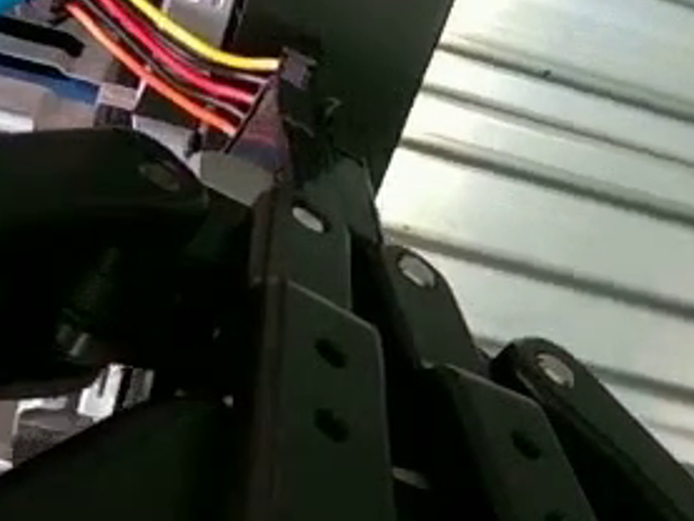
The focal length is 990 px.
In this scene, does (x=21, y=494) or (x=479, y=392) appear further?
(x=479, y=392)

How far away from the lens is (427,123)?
0.377 meters

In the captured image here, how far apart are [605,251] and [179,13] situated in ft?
0.908

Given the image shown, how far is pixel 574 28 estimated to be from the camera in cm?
36.4

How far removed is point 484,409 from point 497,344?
1.093 feet

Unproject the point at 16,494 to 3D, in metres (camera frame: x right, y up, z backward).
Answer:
(-0.024, -0.017, -0.072)

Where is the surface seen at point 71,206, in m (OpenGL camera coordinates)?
(-0.028, 0.006, -0.099)

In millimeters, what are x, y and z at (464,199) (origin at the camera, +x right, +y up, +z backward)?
(45, 24, -396)

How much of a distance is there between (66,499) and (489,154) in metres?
0.328

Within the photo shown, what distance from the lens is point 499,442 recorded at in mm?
99

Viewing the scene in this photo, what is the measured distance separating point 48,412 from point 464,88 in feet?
0.683

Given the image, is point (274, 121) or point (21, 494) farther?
point (274, 121)

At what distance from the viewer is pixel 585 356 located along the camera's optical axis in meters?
0.441

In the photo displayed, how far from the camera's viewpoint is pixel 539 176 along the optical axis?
0.394 metres

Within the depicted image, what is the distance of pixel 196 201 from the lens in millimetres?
114

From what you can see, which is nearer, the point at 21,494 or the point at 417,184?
the point at 21,494

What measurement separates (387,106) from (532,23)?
19.6 cm

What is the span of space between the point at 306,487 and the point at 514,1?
0.305 meters

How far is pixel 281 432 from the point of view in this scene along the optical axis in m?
0.083

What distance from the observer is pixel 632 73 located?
37.6 centimetres

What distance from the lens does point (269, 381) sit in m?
0.088

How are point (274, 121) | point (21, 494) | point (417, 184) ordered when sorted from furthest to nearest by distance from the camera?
point (417, 184) > point (274, 121) > point (21, 494)

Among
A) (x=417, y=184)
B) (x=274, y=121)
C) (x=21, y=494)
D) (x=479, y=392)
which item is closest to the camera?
(x=21, y=494)
